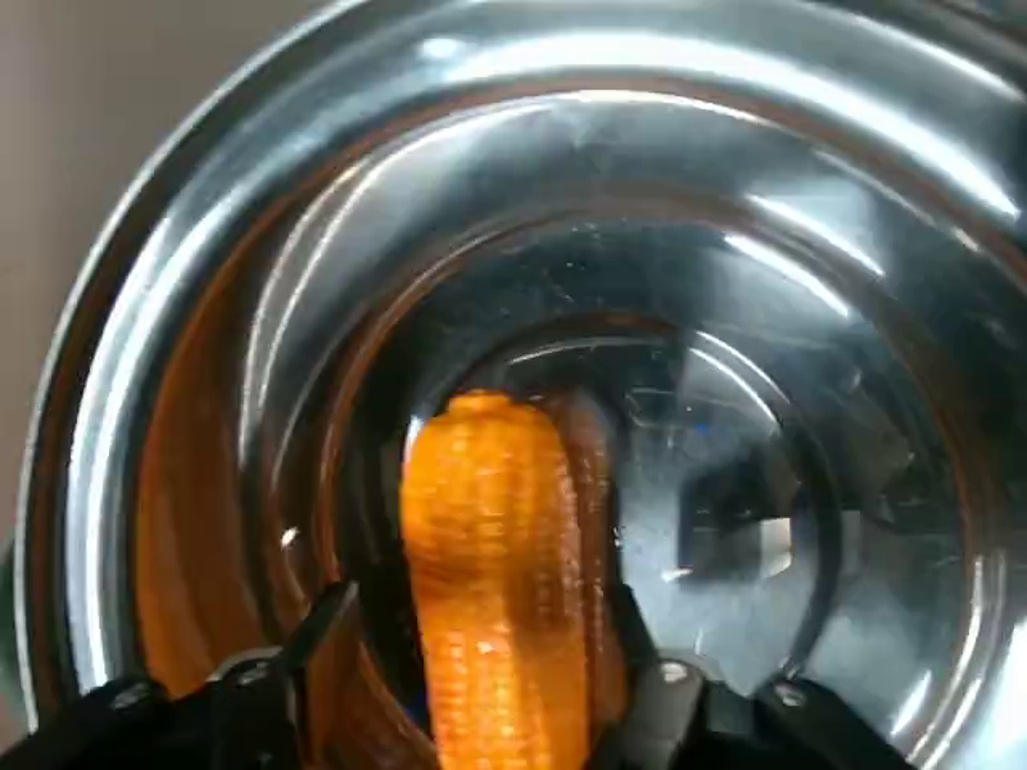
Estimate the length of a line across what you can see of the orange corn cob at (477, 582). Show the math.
True size ~ 4.0 cm
Opposite edges: (413, 586), (580, 578)
Size in pixels = sqrt((580 - 413)**2 + (586 - 578)**2) = 167 px
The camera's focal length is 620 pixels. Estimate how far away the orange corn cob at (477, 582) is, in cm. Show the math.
Distance from the camera = focal length * true size / size in pixels = 620 * 4.0 / 167 = 14.9 cm
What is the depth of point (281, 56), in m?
0.135
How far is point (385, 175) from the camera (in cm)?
16.2
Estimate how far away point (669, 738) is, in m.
0.082
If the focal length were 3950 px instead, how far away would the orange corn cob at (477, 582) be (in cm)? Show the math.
Distance from the camera = focal length * true size / size in pixels = 3950 * 4.0 / 167 = 94.6 cm
